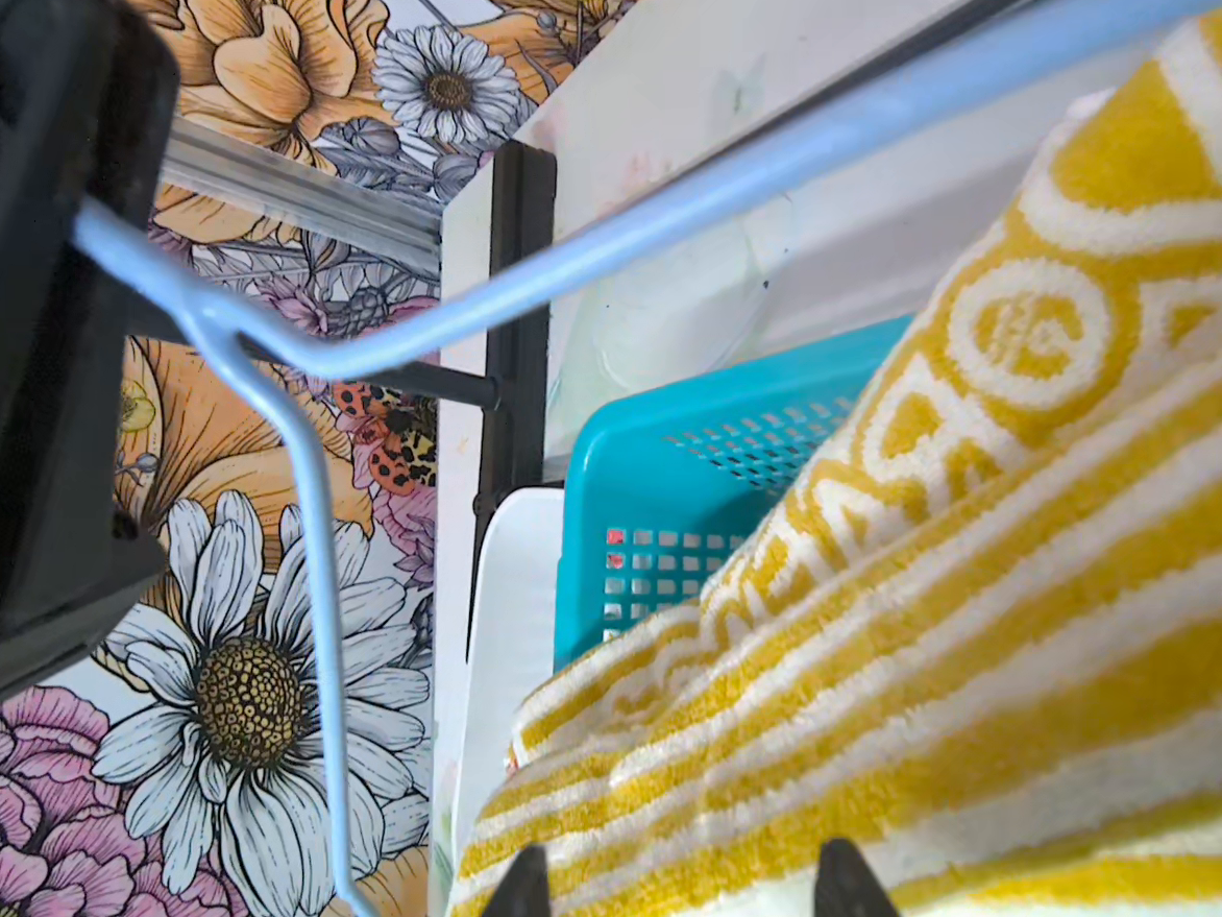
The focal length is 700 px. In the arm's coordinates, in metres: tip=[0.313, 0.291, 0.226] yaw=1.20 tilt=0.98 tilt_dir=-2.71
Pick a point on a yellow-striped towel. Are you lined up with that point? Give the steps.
Yellow-striped towel: pixel (1210, 614)
Spot straight below the gripper: (920, 785)
Offset right in the picture ≈ 0.050 m
Offset up in the picture ≈ 0.032 m
Picture right, in the arm's axes = (cos(yaw), sin(yaw)) = (cos(1.20), sin(1.20)) = (0.362, 0.932)
Picture up, in the arm's axes = (-sin(yaw), cos(yaw)) = (-0.932, 0.362)
Move = offset right × picture right + offset up × picture up = 0.050 × (0.362, 0.932) + 0.032 × (-0.932, 0.362) = (-0.012, 0.058) m
Target = tip + move = (0.313, 0.291) + (-0.012, 0.058) = (0.301, 0.349) m
Length of the move = √((-0.012)² + 0.058²) = 0.059 m
Lined up (within 0.02 m)? 0.059 ≥ 0.02, so no
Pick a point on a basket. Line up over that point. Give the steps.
Basket: pixel (688, 458)
Spot straight below the gripper: (920, 785)
Offset right in the picture ≈ -0.152 m
Offset up in the picture ≈ 0.087 m
Picture right, in the arm's axes = (cos(yaw), sin(yaw)) = (cos(1.20), sin(1.20)) = (0.362, 0.932)
Picture up, in the arm's axes = (-sin(yaw), cos(yaw)) = (-0.932, 0.362)
Move = offset right × picture right + offset up × picture up = -0.152 × (0.362, 0.932) + 0.087 × (-0.932, 0.362) = (-0.136, -0.110) m
Target = tip + move = (0.313, 0.291) + (-0.136, -0.110) = (0.177, 0.181) m
Length of the move = √((-0.136)² + (-0.110)²) = 0.175 m
Lined up before moving (within 0.02 m)? 0.175 ≥ 0.02, so no
